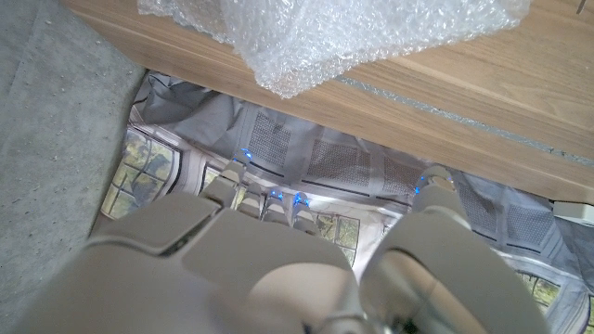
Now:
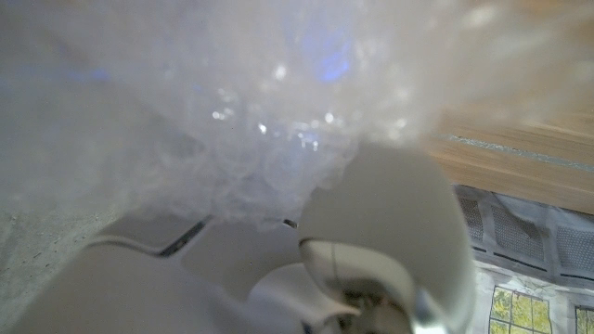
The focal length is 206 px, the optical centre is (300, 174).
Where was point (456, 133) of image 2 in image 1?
[436, 104]
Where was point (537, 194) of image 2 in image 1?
[498, 173]
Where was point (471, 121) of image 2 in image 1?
[451, 92]
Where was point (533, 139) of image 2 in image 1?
[499, 114]
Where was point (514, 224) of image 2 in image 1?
[476, 200]
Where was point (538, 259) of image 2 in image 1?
[491, 230]
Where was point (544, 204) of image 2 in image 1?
[502, 185]
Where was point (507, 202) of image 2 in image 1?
[472, 181]
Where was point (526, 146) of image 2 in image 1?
[493, 121]
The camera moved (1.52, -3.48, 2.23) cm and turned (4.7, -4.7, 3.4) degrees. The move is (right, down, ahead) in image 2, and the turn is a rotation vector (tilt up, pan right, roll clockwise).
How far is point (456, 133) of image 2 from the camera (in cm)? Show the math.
Match in image 1: (436, 104)
Lens distortion: small, but non-square pixels can throw off triangulation
Estimated depth: about 29.6 cm
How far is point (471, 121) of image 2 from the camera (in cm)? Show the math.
Match in image 1: (451, 92)
Lens distortion: small, but non-square pixels can throw off triangulation
Estimated depth: about 25.9 cm
